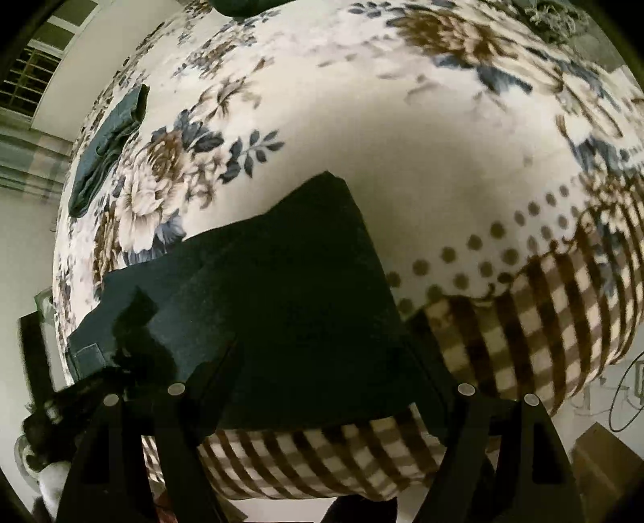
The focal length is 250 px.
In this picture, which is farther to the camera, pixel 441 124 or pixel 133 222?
pixel 133 222

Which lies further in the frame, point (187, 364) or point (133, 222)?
point (133, 222)

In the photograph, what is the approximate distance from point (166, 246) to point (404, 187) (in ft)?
0.915

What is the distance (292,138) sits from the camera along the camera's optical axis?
0.223 m

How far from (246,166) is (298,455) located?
0.982 ft

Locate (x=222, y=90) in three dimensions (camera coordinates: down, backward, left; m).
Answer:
(-0.280, -0.285, 0.148)

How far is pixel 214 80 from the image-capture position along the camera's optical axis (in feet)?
0.992

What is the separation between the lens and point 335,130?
207 mm

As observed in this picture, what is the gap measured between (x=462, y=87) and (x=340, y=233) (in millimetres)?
202

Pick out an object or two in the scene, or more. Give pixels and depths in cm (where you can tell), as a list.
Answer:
- folded pants (282, 314)
- blanket (443, 161): 17.1 cm

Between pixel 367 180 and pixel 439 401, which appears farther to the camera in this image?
pixel 367 180

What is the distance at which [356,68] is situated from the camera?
207 millimetres

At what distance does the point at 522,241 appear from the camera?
0.469ft

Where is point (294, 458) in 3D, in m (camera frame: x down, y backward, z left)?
(0.183, -0.193, 0.024)

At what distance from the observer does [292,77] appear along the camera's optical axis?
0.775 feet

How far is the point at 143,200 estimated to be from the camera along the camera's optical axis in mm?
316

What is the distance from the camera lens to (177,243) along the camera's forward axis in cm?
26.5

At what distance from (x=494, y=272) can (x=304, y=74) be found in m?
0.292
